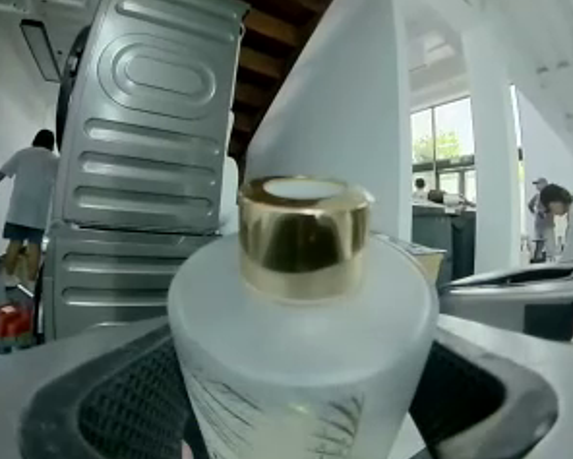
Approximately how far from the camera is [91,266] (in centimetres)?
69.9

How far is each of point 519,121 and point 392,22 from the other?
6.08 m

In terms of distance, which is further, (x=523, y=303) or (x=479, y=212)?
(x=479, y=212)

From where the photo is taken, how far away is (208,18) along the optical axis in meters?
0.78

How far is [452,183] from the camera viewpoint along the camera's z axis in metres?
6.62

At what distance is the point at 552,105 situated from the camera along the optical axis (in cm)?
270.7

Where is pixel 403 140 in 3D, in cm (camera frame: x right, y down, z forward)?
(54.9, -40.4, 125.5)

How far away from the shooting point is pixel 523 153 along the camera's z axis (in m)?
5.08

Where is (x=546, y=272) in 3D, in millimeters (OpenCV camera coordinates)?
(185, 38, 170)

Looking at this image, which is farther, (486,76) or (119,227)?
(486,76)

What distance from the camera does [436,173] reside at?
271.18 inches

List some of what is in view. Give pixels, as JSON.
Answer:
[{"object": "bottle", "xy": [299, 345]}]

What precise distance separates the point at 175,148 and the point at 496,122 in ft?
6.07

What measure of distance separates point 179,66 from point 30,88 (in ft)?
11.03

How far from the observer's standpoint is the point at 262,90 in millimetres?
2049

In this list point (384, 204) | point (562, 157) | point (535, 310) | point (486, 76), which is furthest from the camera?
point (562, 157)

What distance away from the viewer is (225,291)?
8.2 cm

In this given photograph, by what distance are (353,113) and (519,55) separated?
2.17 meters
